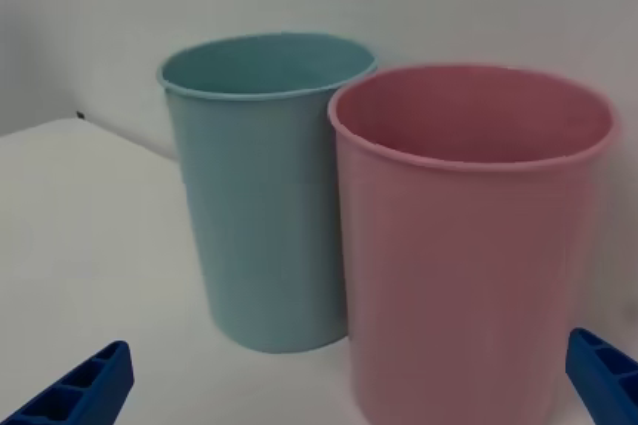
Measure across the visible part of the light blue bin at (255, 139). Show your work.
Actual size ≈ 26.3 cm
Edges: (267, 34), (267, 350)
Size in pixels = 350 − 34 = 316 px
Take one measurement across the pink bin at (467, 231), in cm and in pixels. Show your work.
Actual size ≈ 14.1 cm
Edges: (345, 264), (583, 264)
Size in pixels = 583 − 345 = 238 px
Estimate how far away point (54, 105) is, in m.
1.026
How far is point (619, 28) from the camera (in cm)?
35.9
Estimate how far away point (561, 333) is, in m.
0.351
